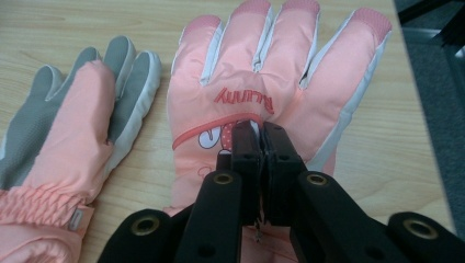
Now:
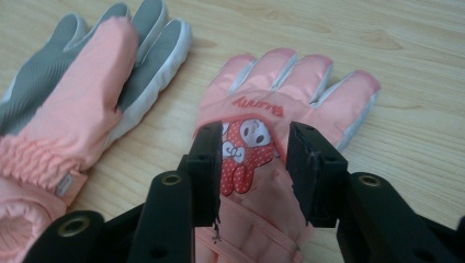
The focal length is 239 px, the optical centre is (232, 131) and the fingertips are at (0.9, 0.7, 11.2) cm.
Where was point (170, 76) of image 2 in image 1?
[149, 102]
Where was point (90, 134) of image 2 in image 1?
[90, 168]
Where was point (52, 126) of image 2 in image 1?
[53, 169]
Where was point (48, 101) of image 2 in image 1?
[44, 148]
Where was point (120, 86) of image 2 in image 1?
[107, 120]
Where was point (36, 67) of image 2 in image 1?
[24, 121]
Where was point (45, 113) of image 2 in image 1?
[44, 159]
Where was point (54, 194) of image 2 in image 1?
[67, 229]
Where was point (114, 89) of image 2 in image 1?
[103, 124]
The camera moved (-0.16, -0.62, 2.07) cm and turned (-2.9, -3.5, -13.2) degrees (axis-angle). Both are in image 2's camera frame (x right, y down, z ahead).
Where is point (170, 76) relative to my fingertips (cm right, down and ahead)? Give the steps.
Same point in image 1: (149, 102)
Lens distortion: small
Without the rotation = (149, 102) rotated by (2.9, 3.5, 13.2) degrees = (174, 74)
Parallax in x = 174 - 170 = 4 px, too small to triangulate
Depth by eye ≈ 18.8 cm
Right of the camera = (x - centre x) × depth / focal length = (170 - 232) × 18.8 / 239 = -4.9 cm
Down from the camera = (y - centre y) × depth / focal length = (76 - 131) × 18.8 / 239 = -4.3 cm
From the fingertips = (right, down, depth) - fingertips = (-4.9, -4.3, 18.8) - (0.9, 0.7, 11.2) = (-5.8, -5.0, 7.6) cm
Between the fingers? no
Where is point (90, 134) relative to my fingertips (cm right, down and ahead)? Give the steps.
Same point in image 1: (90, 168)
Lens distortion: small
Without the rotation = (90, 168) rotated by (2.9, 3.5, 13.2) degrees = (106, 124)
Parallax in x = 106 - 90 = 16 px
Pixels from centre = 106 - 232 = -126 px
Depth = (focal length × move right - pixels from centre × move ahead) / parallax = (239 × (-0.16) - (-126) × 2.07) / 16 = (-38.24 - (-260.82)) / 16 = 222.58 / 16 = 13.9 cm
Right of the camera = (x - centre x) × depth / focal length = (90 - 232) × 13.9 / 239 = -8.3 cm
Down from the camera = (y - centre y) × depth / focal length = (134 - 131) × 13.9 / 239 = 0.2 cm
From the fingertips = (right, down, depth) - fingertips = (-8.3, 0.2, 13.9) - (0.9, 0.7, 11.2) = (-9.2, -0.5, 2.7) cm
Between the fingers? no
